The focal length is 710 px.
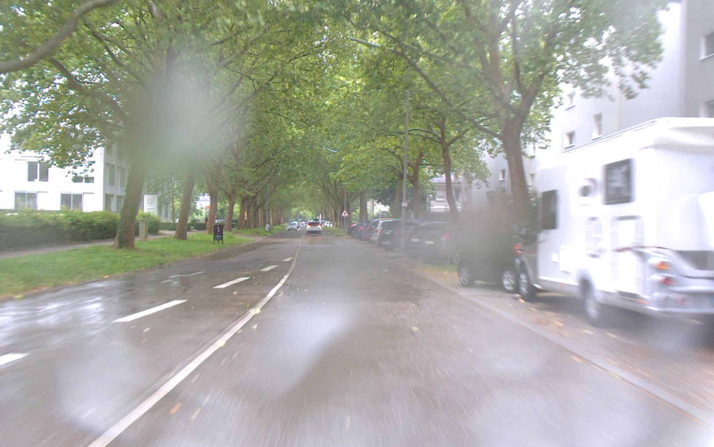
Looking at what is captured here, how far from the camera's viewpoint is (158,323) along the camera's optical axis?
36.5ft

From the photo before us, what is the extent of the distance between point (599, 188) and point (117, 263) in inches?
807

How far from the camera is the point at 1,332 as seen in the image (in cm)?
1084

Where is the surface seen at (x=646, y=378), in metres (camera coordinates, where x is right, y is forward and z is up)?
(2.96, 7.18, -1.51)

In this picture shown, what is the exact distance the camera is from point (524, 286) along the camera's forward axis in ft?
47.4

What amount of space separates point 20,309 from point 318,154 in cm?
6459

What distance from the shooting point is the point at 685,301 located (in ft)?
25.5

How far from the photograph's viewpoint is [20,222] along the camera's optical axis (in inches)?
1275

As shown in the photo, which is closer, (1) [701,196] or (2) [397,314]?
(1) [701,196]

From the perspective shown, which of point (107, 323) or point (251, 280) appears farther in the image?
point (251, 280)

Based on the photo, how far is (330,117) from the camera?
4935 cm

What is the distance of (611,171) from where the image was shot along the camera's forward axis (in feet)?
32.3

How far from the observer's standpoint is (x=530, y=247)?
13.9 m

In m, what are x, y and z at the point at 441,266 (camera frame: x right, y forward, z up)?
(2.82, 23.58, -1.37)

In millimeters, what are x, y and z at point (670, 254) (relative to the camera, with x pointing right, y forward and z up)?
(3634, 8126, -340)

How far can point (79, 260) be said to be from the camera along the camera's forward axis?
81.7 feet

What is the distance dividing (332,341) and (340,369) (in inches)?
69.4

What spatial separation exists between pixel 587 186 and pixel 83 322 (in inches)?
325

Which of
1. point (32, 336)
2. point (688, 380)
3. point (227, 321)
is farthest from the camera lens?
point (227, 321)

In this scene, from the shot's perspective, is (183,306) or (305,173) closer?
(183,306)

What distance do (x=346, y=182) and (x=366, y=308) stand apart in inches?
2072

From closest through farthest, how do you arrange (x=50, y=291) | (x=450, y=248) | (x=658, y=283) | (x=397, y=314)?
(x=658, y=283) → (x=397, y=314) → (x=50, y=291) → (x=450, y=248)

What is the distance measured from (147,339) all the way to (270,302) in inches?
184
